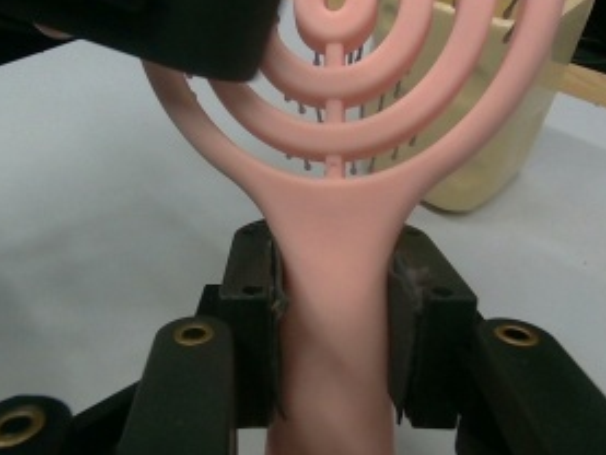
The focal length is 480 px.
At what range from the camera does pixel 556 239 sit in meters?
0.26

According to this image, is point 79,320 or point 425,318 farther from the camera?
point 79,320

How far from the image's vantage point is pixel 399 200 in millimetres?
72

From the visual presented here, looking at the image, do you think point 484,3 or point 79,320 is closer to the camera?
point 484,3

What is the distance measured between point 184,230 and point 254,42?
0.20 metres

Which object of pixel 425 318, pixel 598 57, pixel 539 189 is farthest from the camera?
pixel 598 57

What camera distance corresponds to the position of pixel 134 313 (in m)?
0.23

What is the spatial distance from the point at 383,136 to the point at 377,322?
0.096ft

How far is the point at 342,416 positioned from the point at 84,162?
0.29 m

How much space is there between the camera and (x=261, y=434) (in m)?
0.19

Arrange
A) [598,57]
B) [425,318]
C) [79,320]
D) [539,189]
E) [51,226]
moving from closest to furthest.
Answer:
1. [425,318]
2. [79,320]
3. [51,226]
4. [539,189]
5. [598,57]

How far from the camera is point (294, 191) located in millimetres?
73

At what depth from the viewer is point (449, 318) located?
0.219 feet

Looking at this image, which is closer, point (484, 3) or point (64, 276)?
point (484, 3)

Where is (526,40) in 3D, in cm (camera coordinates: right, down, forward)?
(3.0, -2.5, 6.5)

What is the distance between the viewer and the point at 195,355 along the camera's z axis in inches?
2.37

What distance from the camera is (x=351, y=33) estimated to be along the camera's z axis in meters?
0.07

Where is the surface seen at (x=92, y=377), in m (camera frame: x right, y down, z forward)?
(-0.093, 0.066, 0.204)

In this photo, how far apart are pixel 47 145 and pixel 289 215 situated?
31.6cm

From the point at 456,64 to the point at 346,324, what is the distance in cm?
4.2

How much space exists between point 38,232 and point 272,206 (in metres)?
0.24

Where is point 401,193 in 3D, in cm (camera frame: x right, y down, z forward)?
(1.5, -0.5, 7.2)

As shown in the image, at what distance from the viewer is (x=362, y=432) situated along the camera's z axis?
0.08 m
